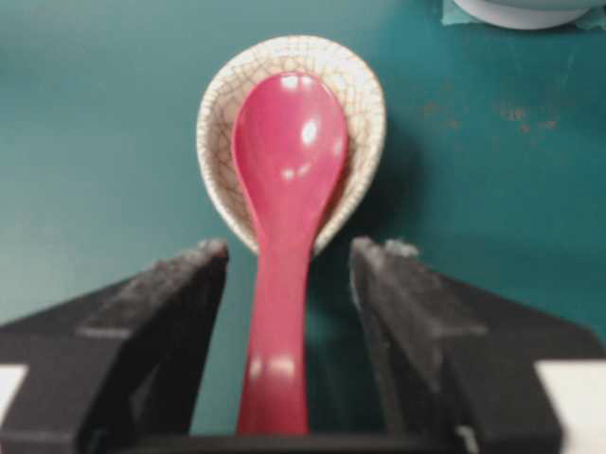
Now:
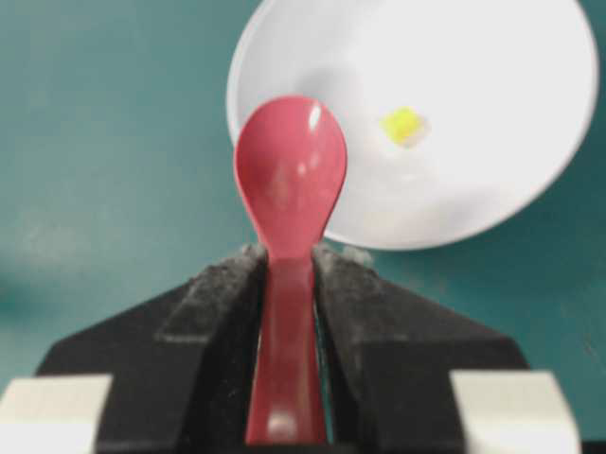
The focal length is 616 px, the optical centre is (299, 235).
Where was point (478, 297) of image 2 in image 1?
[600, 138]
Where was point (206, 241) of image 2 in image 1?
[255, 38]
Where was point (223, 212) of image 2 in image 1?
[284, 14]
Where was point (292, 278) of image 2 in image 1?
moved
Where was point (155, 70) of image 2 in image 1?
out of view
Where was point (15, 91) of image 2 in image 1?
out of view
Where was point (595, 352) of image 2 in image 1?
out of view
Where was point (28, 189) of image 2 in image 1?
out of view
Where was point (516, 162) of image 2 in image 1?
out of view
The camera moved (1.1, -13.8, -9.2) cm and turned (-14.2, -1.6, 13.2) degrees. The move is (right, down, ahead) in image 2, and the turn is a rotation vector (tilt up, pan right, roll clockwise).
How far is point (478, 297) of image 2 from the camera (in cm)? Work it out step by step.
In image 1: (600, 138)
Lens distortion: small
Without the rotation = (600, 138) rotated by (14.2, 1.6, -13.2) degrees = (598, -108)
Disparity in y = -108 - 297 = -405 px
Pixels from centre = -108 - 235 = -343 px
Depth = (focal length * move down - pixels from centre * move ahead) / disparity = (616 * (-13.8) - (-343) * (-9.2)) / (-405) = (-8500.8 - 3155.6) / (-405) = -11656.4 / (-405) = 28.8 cm
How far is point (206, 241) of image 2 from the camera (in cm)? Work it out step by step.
In image 1: (255, 38)
Lens distortion: small
Without the rotation = (255, 38) rotated by (14.2, 1.6, -13.2) degrees = (200, -131)
Disparity in y = -131 - 241 = -372 px
Pixels from centre = -131 - 235 = -366 px
Depth = (focal length * move down - pixels from centre * move ahead) / disparity = (616 * (-13.8) - (-366) * (-9.2)) / (-372) = (-8500.8 - 3367.2) / (-372) = -11868 / (-372) = 31.9 cm
